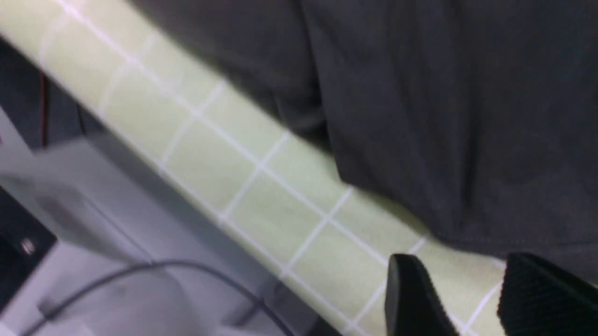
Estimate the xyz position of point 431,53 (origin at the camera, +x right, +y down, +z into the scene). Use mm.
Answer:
(63, -63, 218)

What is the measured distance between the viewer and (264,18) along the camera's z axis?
24.2 centimetres

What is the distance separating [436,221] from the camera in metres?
0.23

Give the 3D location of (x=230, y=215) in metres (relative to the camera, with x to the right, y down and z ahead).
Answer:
(-0.047, 0.024, 0.254)

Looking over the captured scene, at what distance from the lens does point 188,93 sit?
0.834ft

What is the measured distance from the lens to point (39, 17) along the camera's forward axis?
0.26 metres

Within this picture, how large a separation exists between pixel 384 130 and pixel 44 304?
0.868ft

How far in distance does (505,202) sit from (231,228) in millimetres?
153

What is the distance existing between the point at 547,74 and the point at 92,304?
36.0 cm

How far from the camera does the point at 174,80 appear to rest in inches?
10.02

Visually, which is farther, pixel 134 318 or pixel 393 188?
pixel 134 318

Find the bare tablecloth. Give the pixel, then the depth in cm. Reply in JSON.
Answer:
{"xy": [261, 195], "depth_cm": 25.2}

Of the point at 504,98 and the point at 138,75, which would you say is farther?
the point at 138,75

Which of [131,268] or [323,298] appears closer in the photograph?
[323,298]

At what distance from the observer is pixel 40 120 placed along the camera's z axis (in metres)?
1.32

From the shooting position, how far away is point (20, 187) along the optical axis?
309 millimetres

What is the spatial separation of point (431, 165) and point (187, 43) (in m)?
0.16

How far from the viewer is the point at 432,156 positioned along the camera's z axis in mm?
222
